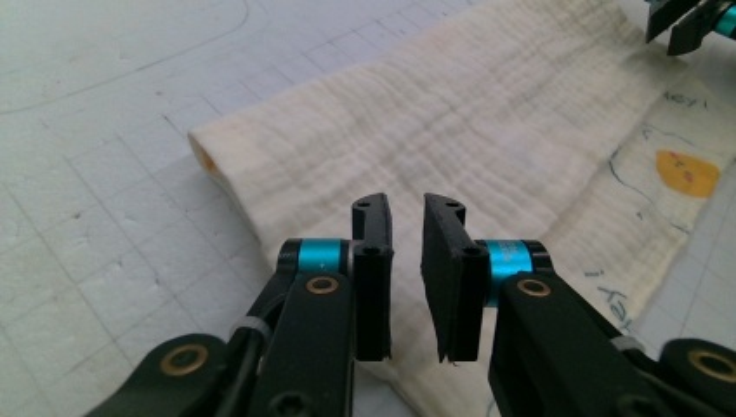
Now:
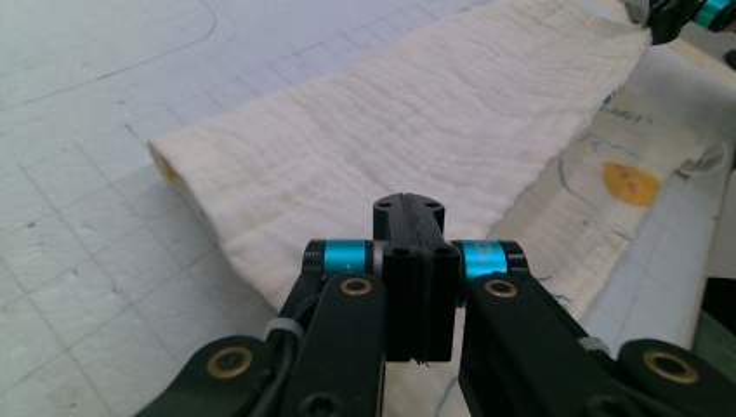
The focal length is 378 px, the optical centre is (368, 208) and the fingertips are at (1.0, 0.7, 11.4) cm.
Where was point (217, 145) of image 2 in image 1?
[255, 137]
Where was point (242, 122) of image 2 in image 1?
[278, 113]
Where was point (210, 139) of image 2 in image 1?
[248, 132]
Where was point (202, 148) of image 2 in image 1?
[239, 140]
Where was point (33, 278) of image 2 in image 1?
[81, 269]
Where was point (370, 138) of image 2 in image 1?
[406, 135]
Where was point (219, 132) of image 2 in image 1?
[256, 122]
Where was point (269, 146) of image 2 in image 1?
[307, 141]
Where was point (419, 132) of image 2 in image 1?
[455, 131]
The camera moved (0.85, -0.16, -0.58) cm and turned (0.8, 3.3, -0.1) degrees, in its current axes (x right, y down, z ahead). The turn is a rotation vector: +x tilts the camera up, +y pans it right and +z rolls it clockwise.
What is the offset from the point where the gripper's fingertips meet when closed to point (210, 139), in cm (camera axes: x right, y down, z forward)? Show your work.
In image 1: (248, 132)
Lens distortion: small
Without the rotation = (248, 132) rotated by (-0.8, -3.3, 0.1) degrees = (224, 136)
Parallax in x = 224 − 210 = 14 px
Pixels from centre = 224 − 368 = -144 px
Depth = (focal length × move right − pixels from centre × move ahead) ÷ parallax = (378 × 0.85 − (-144) × (-0.58)) ÷ 14 = (321.3 − 83.52) ÷ 14 = 237.78 ÷ 14 = 17.0 cm
Right of the camera = (x − centre x) × depth ÷ focal length = (210 − 368) × 17.0 ÷ 378 = -7.1 cm
Down from the camera = (y − centre y) × depth ÷ focal length = (139 − 208) × 17.0 ÷ 378 = -3.1 cm
Offset = (right, down, depth) − fingertips = (-7.1, -3.1, 17.0) − (1.0, 0.7, 11.4) = (-8.1, -3.8, 5.6) cm
If I closed now, would that point be between the fingertips? no
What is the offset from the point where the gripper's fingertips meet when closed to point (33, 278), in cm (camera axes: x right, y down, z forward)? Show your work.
In image 1: (81, 269)
Lens distortion: small
Without the rotation = (81, 269) rotated by (-0.8, -3.3, 0.1) degrees = (44, 277)
Parallax in x = 44 − 33 = 11 px
Pixels from centre = 44 − 368 = -324 px
Depth = (focal length × move right − pixels from centre × move ahead) ÷ parallax = (378 × 0.85 − (-324) × (-0.58)) ÷ 11 = (321.3 − 187.92) ÷ 11 = 133.38 ÷ 11 = 12.1 cm
Right of the camera = (x − centre x) × depth ÷ focal length = (33 − 368) × 12.1 ÷ 378 = -10.7 cm
Down from the camera = (y − centre y) × depth ÷ focal length = (278 − 208) × 12.1 ÷ 378 = 2.2 cm
Offset = (right, down, depth) − fingertips = (-10.7, 2.2, 12.1) − (1.0, 0.7, 11.4) = (-11.7, 1.5, 0.7) cm
If I closed now, would that point be between the fingertips? no
